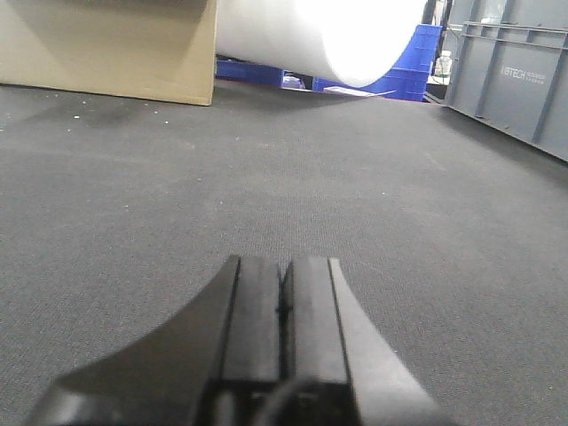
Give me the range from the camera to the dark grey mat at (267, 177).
The range from the camera to the dark grey mat at (267, 177) is 23.3 inches.
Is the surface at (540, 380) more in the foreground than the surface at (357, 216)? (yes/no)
yes
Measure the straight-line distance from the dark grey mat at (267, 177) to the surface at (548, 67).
The distance separating the dark grey mat at (267, 177) and the surface at (548, 67) is roughly 25.1 inches.
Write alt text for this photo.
A gripper reaches over a wide dark grey surface, with a white roll, cardboard and plastic crates at the far edge.
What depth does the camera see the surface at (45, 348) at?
The camera depth at the surface at (45, 348) is 10.8 inches.
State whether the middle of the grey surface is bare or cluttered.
Bare
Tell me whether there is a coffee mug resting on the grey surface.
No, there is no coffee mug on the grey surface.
